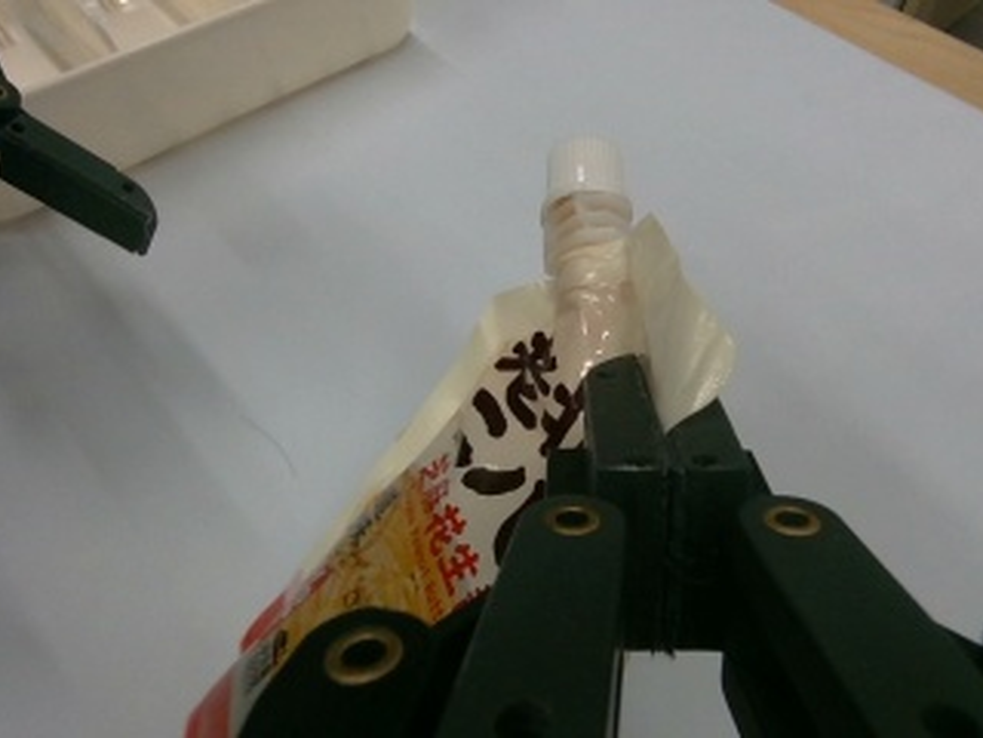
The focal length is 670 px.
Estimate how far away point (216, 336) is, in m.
0.24
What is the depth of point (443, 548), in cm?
11.1
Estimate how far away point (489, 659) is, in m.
0.05
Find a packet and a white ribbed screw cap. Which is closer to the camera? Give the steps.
Packet: pixel (410, 558), depth ≈ 11.4 cm
White ribbed screw cap: pixel (585, 167), depth ≈ 14.0 cm
Depths: 11.4 < 14.0
Answer: packet
